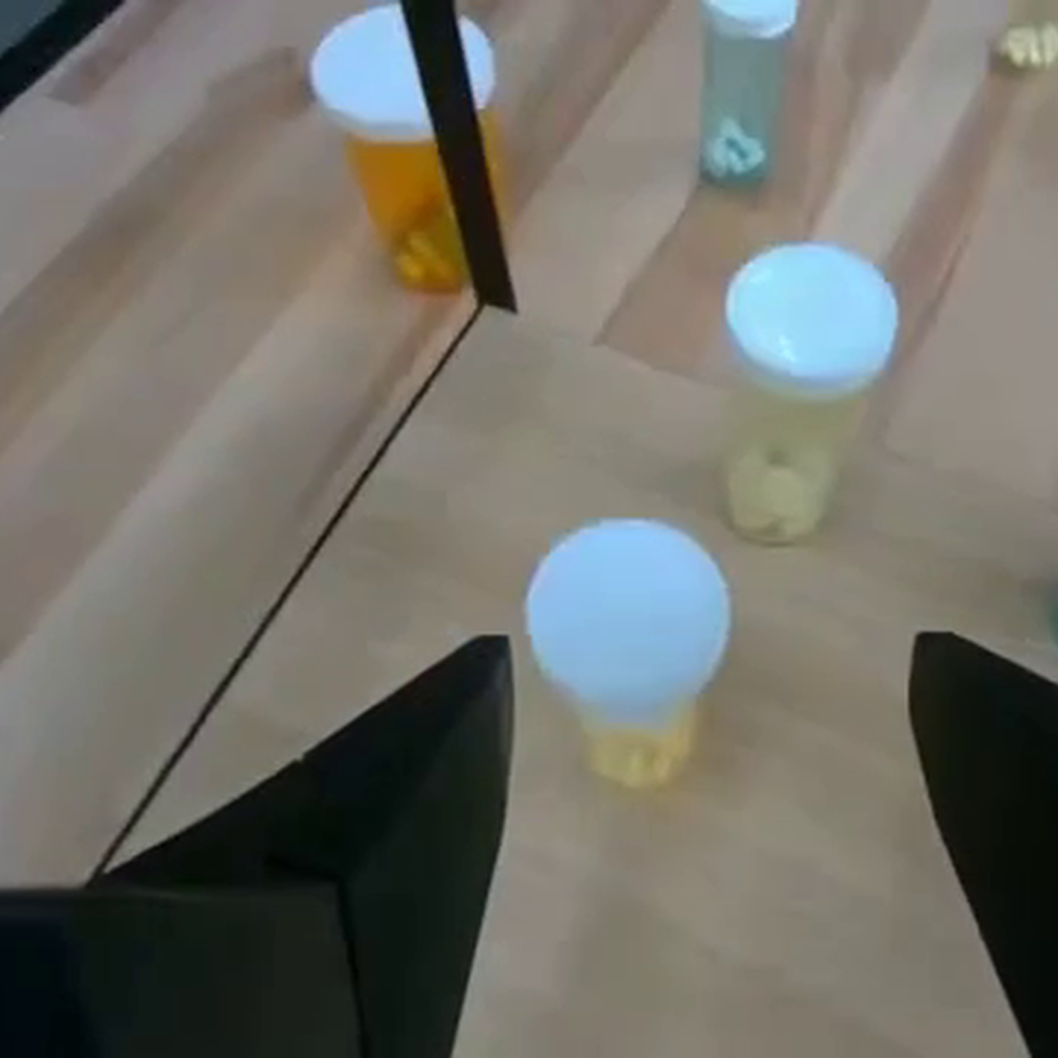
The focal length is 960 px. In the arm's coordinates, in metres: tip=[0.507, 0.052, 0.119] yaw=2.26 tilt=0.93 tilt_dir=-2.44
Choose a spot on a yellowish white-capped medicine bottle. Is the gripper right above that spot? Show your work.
Yellowish white-capped medicine bottle: at (627, 653)
Where the gripper would land: (708, 845)
Offset right in the image ~ -0.012 m
Offset up in the image ~ 0.007 m
Image right, in the arm's axes = (cos(yaw), sin(yaw)) = (cos(2.26), sin(2.26)) = (-0.636, 0.772)
Image up, in the arm's axes = (-sin(yaw), cos(yaw)) = (-0.772, -0.636)
Move = offset right * image right + offset up * image up = -0.012 * (-0.636, 0.772) + 0.007 * (-0.772, -0.636) = (0.002, -0.014) m
New position = tip + move = (0.507, 0.052) + (0.002, -0.014) = (0.509, 0.038) m
Distance to move = sqrt(0.002**2 + (-0.014)**2) = 0.014 m
Lined up (within 0.02 m)? 0.014 < 0.02, so yes
